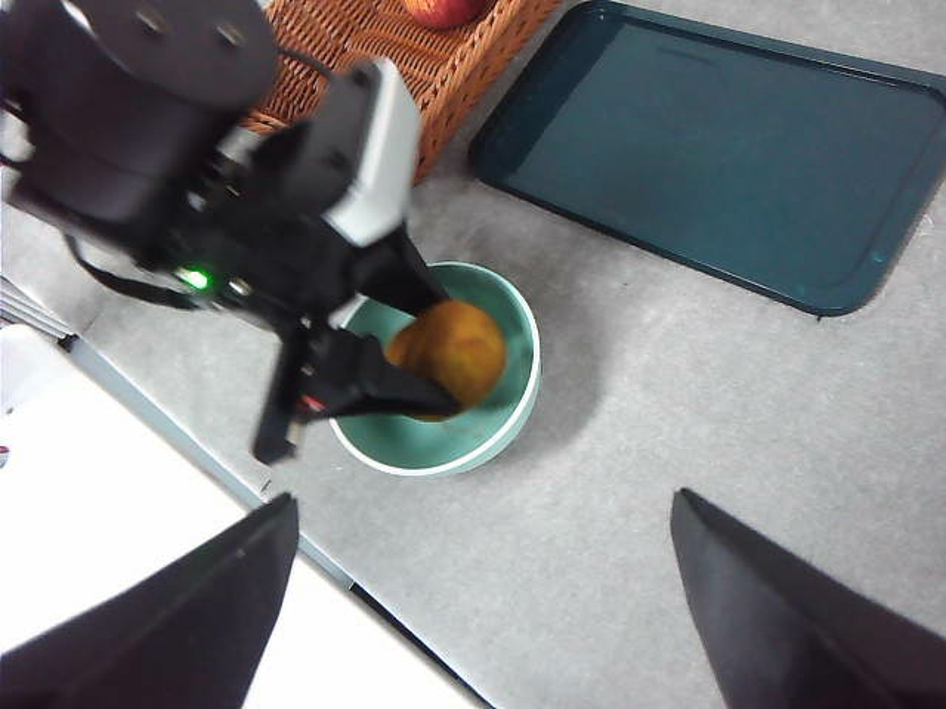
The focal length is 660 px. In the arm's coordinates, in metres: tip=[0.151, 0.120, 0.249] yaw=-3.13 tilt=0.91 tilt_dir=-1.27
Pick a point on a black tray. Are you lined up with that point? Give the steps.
Black tray: pixel (711, 148)
Going straight down, the gripper lands at: (644, 632)
Error right in the image ≈ 0.068 m
Error up in the image ≈ 0.271 m
Image right, in the arm's axes = (cos(yaw), sin(yaw)) = (cos(-3.13), sin(-3.13)) = (-1.000, -0.012)
Image up, in the arm's axes = (-sin(yaw), cos(yaw)) = (0.012, -1.000)
Move = error right × image right + error up × image up = 0.068 × (-1.000, -0.012) + 0.271 × (0.012, -1.000) = (-0.065, -0.272) m
Target = tip + move = (0.151, 0.120) + (-0.065, -0.272) = (0.086, -0.152) m
Length of the move = √((-0.065)² + (-0.272)²) = 0.280 m
Lined up (within 0.02 m)? 0.280 ≥ 0.02, so no
